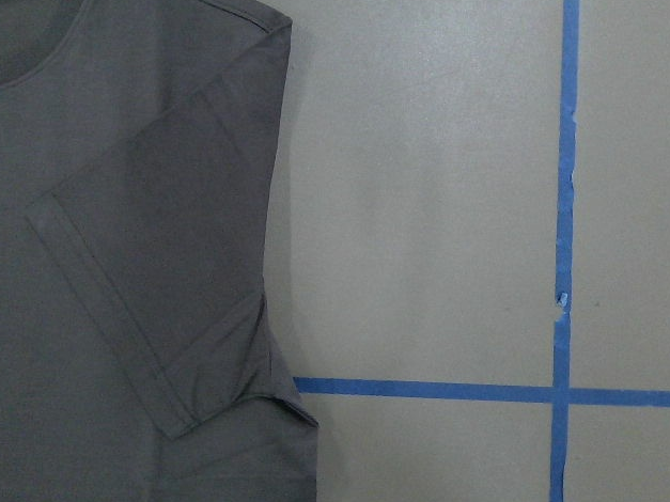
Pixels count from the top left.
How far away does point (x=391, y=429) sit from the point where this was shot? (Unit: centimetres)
Approx. 30.7 centimetres.
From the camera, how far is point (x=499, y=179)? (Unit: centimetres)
Approx. 30.9 centimetres.
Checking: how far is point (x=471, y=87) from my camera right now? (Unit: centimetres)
Approx. 31.1 centimetres.
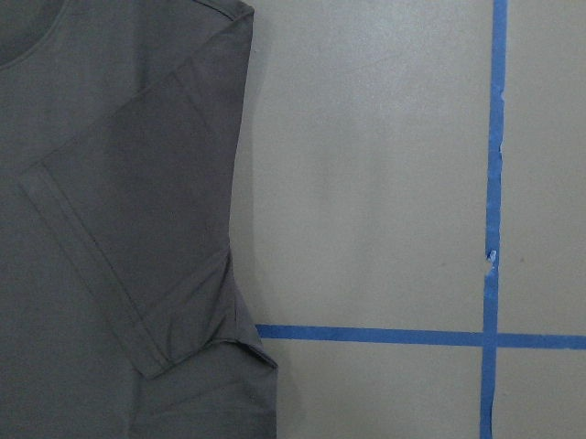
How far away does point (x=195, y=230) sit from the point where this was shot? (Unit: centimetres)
Approx. 30.0 centimetres.
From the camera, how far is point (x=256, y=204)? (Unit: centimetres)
Approx. 30.5 centimetres.
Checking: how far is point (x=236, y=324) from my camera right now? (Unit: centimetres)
Approx. 28.5 centimetres.
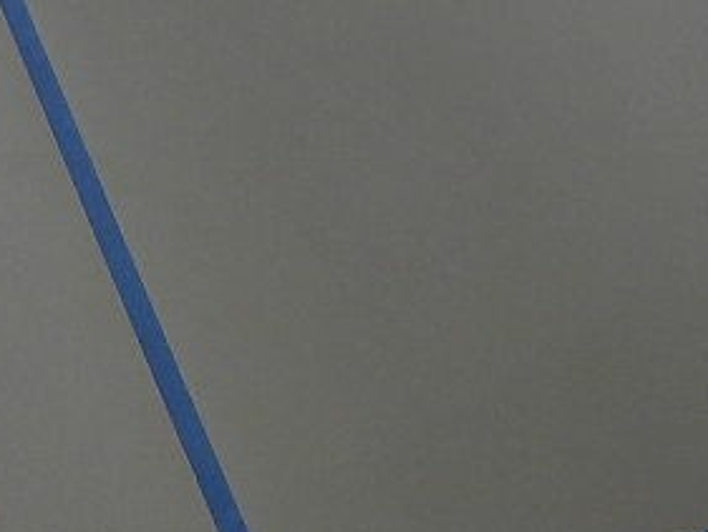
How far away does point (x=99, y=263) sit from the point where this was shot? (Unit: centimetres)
Approx. 46.6 centimetres.
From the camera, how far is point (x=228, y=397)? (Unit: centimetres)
Approx. 44.7 centimetres.
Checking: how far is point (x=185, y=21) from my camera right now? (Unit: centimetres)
Approx. 48.0 centimetres.
